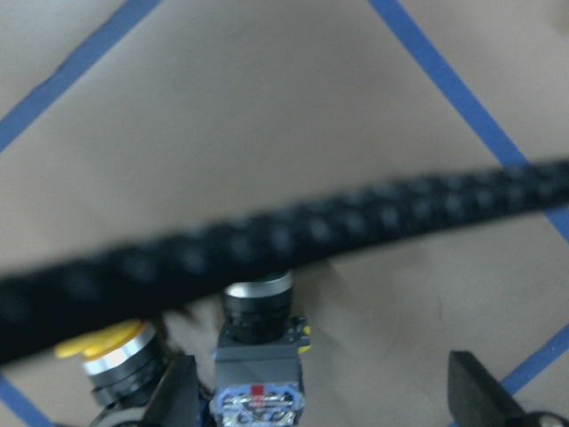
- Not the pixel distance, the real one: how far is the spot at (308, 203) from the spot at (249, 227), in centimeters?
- 2.9 cm
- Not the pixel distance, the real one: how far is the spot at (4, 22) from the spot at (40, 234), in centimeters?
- 9.1 cm
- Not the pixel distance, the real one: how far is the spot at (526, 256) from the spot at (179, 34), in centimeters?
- 18.4 cm
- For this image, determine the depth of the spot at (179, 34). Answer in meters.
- 0.176 m
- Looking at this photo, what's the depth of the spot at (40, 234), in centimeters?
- 18.2 cm
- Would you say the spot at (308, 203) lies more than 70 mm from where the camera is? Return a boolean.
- true
